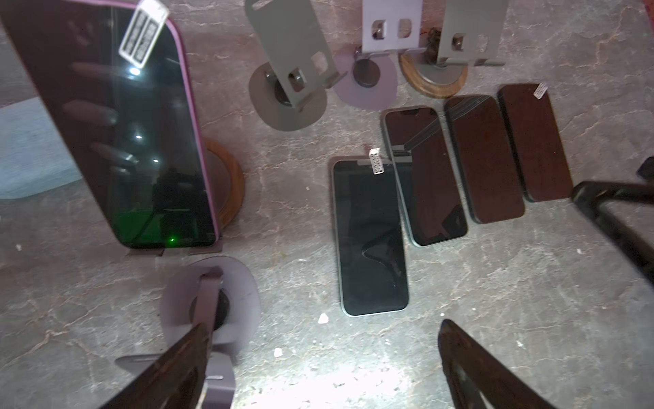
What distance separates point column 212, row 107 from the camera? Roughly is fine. 10 inches
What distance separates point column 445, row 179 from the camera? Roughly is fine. 10 inches
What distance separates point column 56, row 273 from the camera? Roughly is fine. 8 inches
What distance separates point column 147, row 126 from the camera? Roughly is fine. 5 inches
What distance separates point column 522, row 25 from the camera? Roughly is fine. 13 inches
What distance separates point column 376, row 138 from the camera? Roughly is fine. 11 inches
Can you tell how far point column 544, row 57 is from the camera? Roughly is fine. 13 inches
